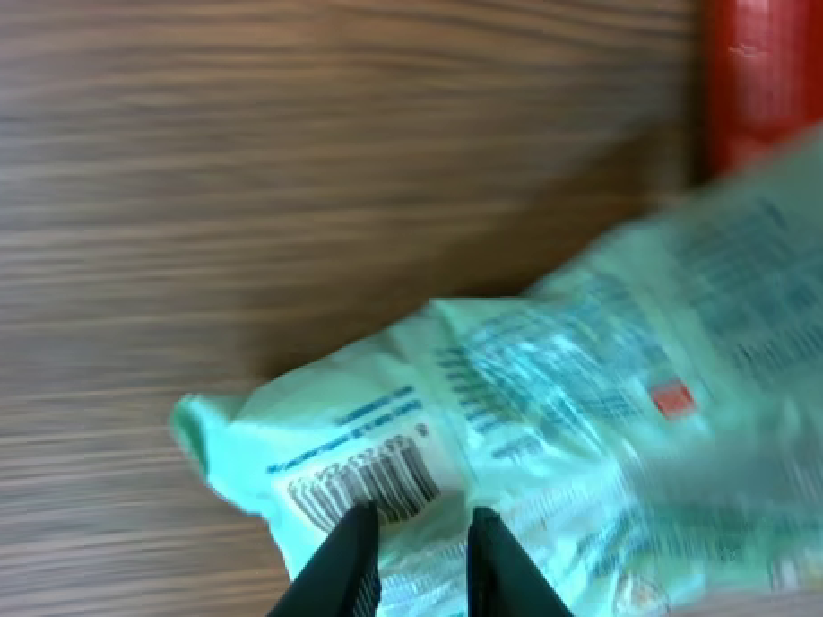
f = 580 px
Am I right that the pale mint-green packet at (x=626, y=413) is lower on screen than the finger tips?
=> No.
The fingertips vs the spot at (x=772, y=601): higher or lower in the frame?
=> In the frame, the fingertips appear higher than the spot at (x=772, y=601).
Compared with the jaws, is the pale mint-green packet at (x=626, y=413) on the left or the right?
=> I'd say right.
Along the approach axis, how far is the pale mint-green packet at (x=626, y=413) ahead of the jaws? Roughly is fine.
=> About 2 cm.
